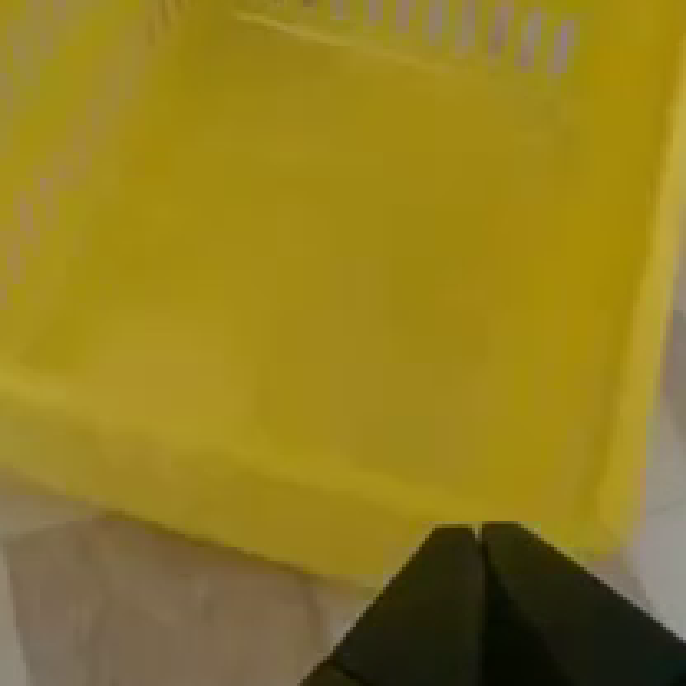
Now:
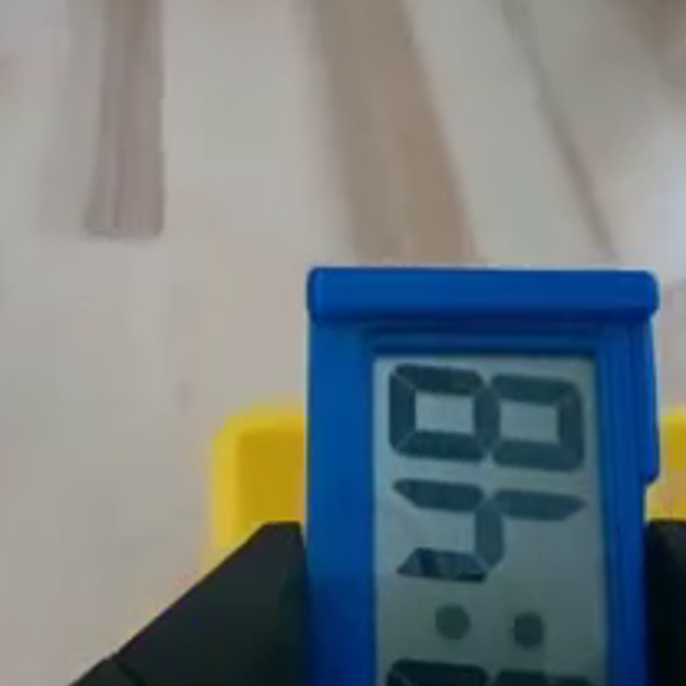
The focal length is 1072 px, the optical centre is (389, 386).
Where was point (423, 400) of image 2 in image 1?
moved
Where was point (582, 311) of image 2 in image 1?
moved
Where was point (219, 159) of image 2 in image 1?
out of view
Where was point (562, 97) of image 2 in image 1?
out of view
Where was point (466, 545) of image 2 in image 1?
moved
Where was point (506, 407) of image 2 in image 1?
out of view
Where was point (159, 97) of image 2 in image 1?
out of view
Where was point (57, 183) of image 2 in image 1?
out of view
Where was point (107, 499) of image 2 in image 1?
out of view
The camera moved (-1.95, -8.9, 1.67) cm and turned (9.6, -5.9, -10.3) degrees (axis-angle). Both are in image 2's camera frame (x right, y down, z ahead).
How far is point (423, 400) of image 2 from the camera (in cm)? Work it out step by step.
Match in image 1: it moved, so can't triangulate
Estimated depth ≈ 10.3 cm
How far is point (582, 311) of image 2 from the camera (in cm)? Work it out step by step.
Match in image 1: it moved, so can't triangulate
Estimated depth ≈ 10.4 cm
